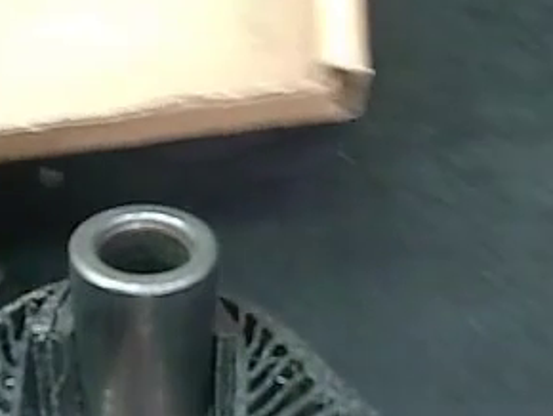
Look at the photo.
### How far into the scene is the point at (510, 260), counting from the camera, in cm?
18.6 cm.

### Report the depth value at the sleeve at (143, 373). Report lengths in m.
0.111 m.

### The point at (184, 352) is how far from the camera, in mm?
111 mm.

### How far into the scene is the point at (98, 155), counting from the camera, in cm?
19.6 cm.

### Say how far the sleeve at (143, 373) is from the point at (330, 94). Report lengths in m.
0.069 m.

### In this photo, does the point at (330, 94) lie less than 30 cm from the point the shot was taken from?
Yes.

